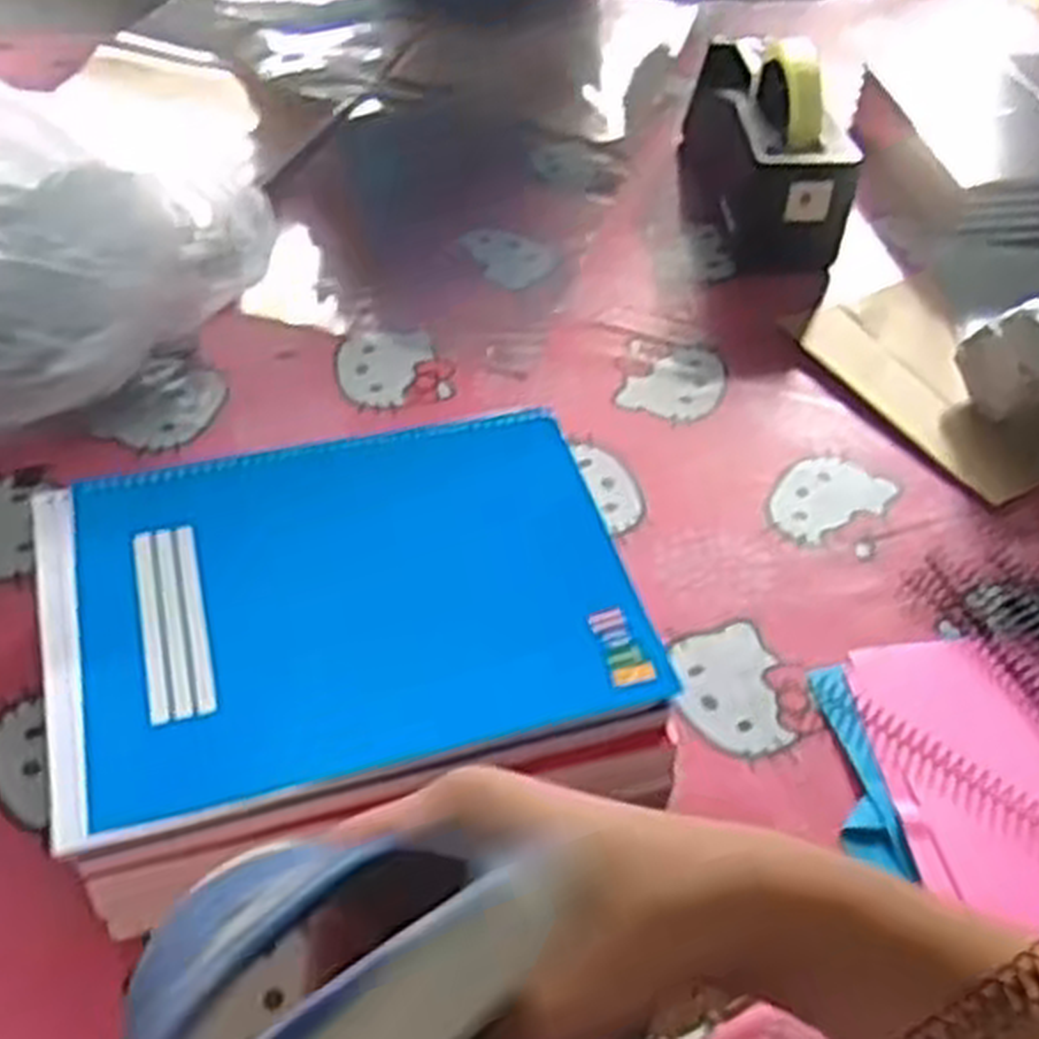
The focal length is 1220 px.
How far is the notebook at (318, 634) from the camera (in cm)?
57.0
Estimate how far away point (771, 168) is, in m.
0.88
